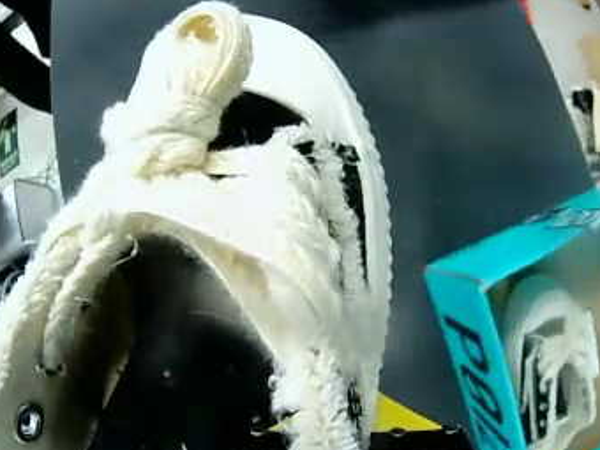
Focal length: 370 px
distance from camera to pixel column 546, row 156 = 40 cm
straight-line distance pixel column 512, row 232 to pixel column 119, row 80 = 52 cm
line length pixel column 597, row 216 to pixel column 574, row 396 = 21 cm
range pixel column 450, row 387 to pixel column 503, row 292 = 13 cm
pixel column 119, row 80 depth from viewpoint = 43 cm
